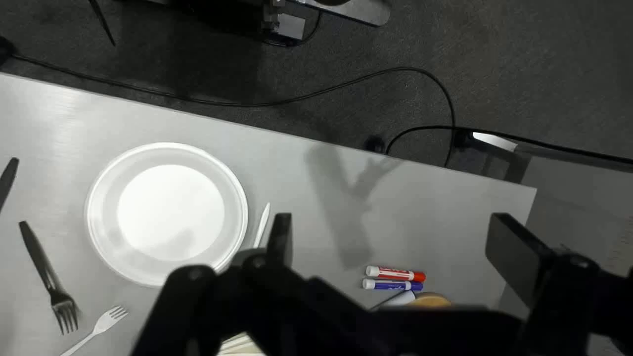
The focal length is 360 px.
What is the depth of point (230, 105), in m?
1.26
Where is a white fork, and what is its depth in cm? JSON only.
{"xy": [115, 314], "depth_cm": 56.5}
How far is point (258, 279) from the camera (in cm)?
10.8
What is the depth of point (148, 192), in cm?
53.8
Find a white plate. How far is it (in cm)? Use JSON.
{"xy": [168, 209], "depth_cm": 55.1}
